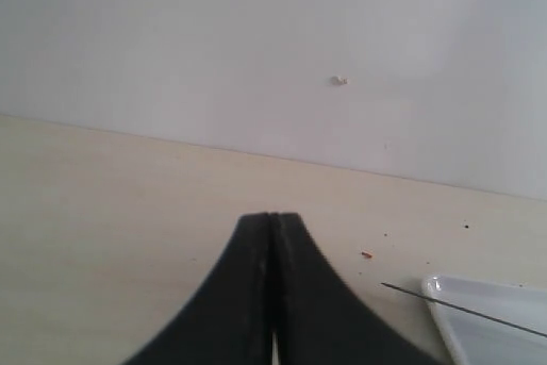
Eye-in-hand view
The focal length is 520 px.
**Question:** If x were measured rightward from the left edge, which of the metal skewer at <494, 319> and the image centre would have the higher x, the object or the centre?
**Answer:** the object

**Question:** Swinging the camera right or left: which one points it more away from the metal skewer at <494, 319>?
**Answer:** left

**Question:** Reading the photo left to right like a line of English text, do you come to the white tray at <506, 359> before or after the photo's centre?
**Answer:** after

